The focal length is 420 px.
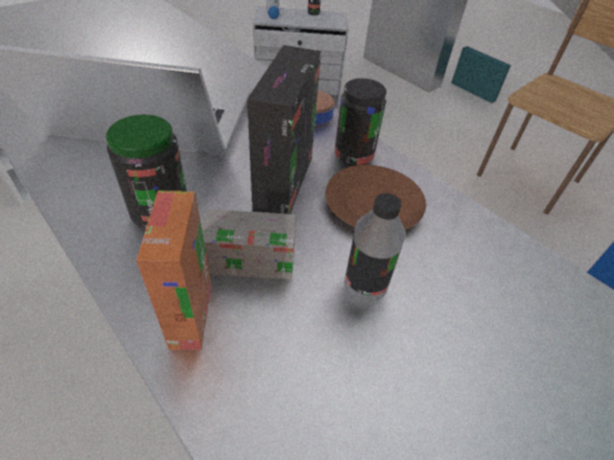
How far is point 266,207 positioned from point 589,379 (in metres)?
0.472

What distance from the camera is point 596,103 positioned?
1975 mm

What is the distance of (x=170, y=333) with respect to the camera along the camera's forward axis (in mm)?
471

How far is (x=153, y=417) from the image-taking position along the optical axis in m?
1.337

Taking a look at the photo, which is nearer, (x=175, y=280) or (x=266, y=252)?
(x=175, y=280)

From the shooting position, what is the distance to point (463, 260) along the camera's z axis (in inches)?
24.48

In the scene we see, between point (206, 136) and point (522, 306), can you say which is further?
point (206, 136)

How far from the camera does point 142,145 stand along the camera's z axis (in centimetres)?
52.6

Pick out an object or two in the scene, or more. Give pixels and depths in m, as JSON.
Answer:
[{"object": "laptop", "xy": [117, 93], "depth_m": 0.625}, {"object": "box", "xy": [282, 128], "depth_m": 0.539}, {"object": "jar", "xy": [144, 162], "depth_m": 0.533}]

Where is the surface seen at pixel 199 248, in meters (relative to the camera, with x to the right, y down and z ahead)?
(-0.119, 0.021, 0.469)

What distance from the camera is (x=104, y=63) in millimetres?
568

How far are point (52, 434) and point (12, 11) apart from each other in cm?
121.3

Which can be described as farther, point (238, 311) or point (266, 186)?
point (266, 186)

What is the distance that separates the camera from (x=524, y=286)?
59.5 cm

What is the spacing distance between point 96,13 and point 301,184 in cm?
87.7

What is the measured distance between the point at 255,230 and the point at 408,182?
30.1 cm

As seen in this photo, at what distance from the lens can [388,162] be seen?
773mm

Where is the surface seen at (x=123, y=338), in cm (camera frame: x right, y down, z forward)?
(-21.8, 12.9, 50.4)
